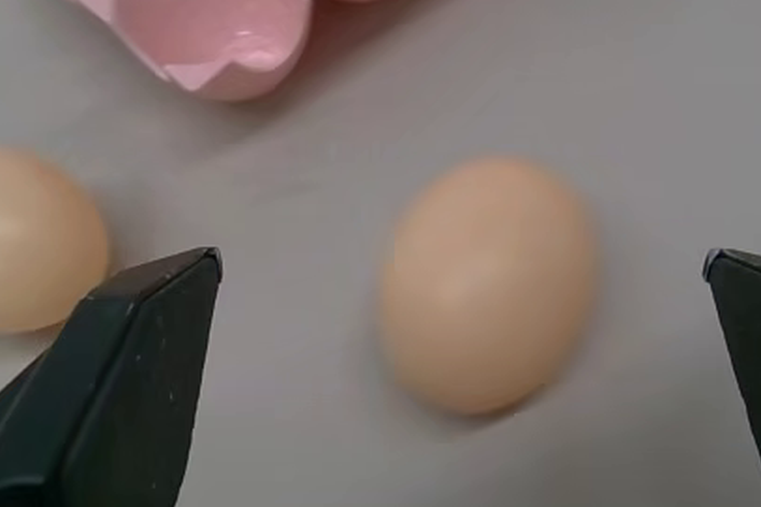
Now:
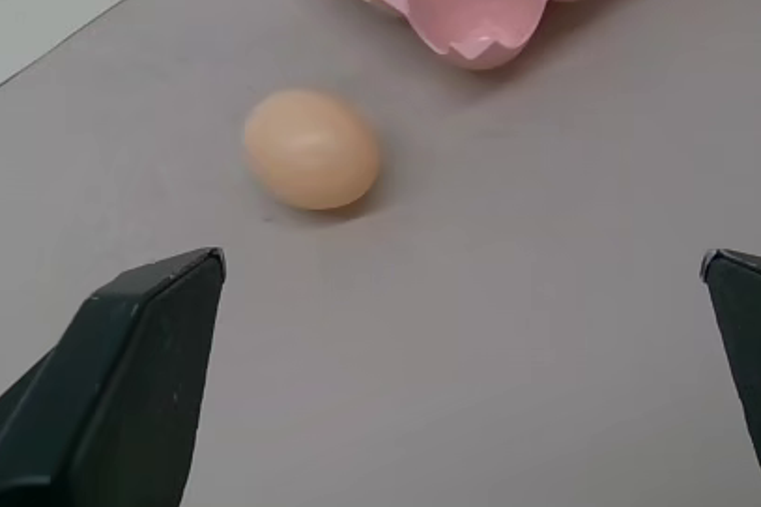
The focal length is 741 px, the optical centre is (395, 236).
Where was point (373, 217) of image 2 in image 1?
hidden
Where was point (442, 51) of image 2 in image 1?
[165, 76]
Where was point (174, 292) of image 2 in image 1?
on the gripper
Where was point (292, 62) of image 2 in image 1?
out of view
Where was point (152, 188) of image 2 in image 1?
out of view
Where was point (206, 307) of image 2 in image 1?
on the gripper
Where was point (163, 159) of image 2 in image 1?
out of view
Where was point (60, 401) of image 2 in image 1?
on the gripper
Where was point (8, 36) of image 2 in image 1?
out of view
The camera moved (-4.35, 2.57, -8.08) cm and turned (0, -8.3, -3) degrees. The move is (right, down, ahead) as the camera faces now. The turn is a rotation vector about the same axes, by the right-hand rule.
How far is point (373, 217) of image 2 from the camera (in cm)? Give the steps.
Match in image 1: hidden, so can't triangulate
Depth ≈ 24.9 cm
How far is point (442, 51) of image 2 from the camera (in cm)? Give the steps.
Match in image 1: (165, 76)
Lens distortion: small
With the camera's turn undone = (165, 76) rotated by (0, 8.3, 3) degrees = (287, 73)
Disparity in x = 287 - 442 = -155 px
Pixels from centre = 287 - 395 = -108 px
Depth = (focal length * move right - pixels from centre * move ahead) / disparity = (741 * (-4.35) - (-108) * (-8.08)) / (-155) = (-3223.35 - 872.64) / (-155) = -4095.99 / (-155) = 26.4 cm
